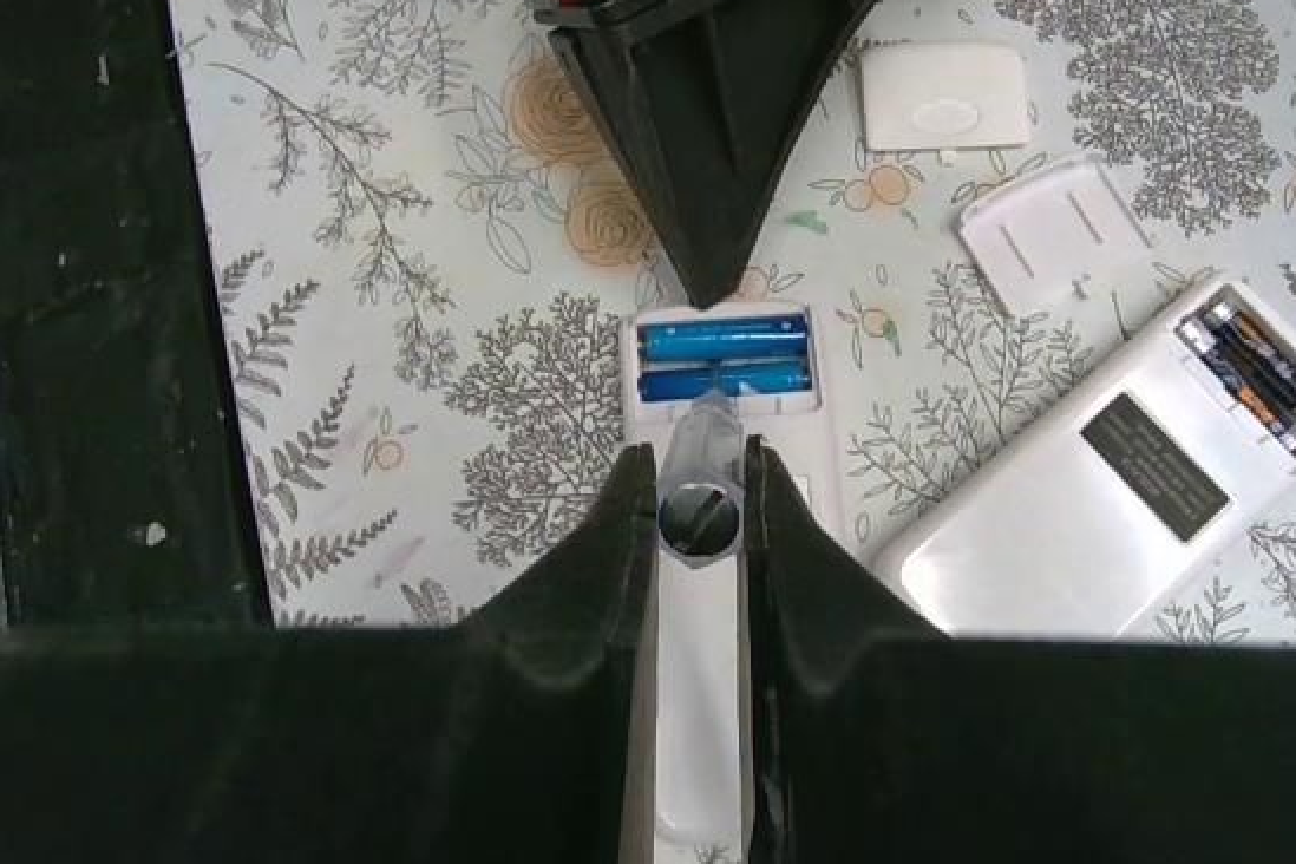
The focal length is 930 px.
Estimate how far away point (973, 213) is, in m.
0.26
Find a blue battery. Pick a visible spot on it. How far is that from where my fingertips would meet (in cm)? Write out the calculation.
Where the fingertips would meet: pixel (705, 469), depth ≈ 14.9 cm
Blue battery: pixel (751, 338), depth ≈ 24.8 cm
Ahead = object depth − fingertip depth = 24.8 − 14.9 = 9.9 cm
Right of the fingertips ≈ 1.2 cm
Down from the fingertips ≈ -2.2 cm
Distance = √(ahead² + right² + down²) = √(9.9² + 1.2² + (-2.2)²) = 10.2 cm
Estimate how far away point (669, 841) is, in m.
0.23
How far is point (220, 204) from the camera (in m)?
0.27
